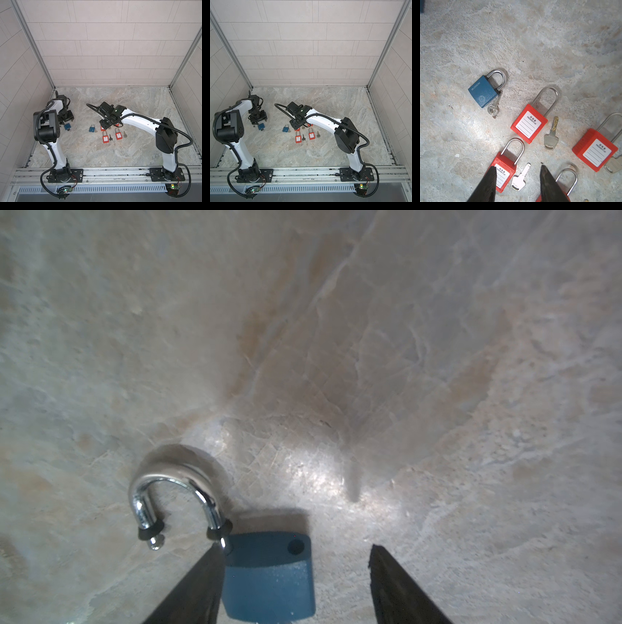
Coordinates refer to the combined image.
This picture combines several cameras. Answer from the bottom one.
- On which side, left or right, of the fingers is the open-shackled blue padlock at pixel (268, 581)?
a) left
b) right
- a)
